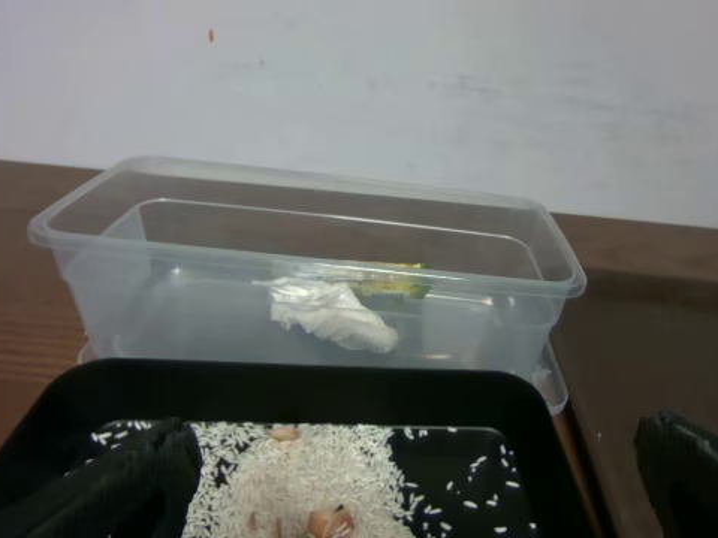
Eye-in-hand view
What's the along-axis gap between the gripper tips and the black tray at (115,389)? Measure in centimeters.
14 centimeters
Which direction and how far sideways to align the fingertips with the black tray? Measure in centimeters.
Left: 17 centimeters
